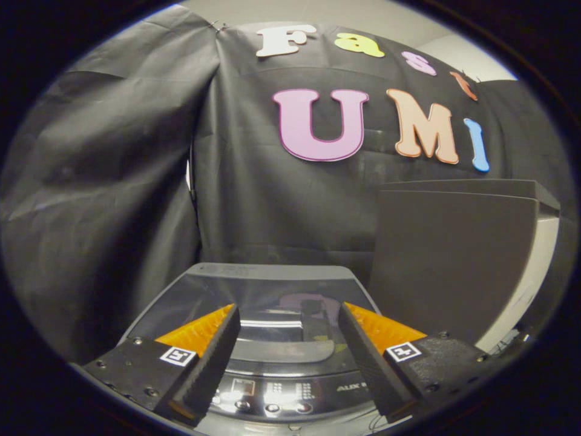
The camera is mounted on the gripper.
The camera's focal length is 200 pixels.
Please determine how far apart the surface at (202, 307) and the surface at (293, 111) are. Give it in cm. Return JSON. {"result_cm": 64.6}
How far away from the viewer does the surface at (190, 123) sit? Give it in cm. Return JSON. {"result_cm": 48.1}
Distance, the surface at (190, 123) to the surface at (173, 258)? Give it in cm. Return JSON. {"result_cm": 45.4}
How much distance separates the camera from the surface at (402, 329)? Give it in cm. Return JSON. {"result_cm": 8.5}
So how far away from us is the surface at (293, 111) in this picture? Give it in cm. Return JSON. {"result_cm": 55.3}
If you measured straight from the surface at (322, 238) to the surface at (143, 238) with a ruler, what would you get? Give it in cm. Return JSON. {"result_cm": 51.1}
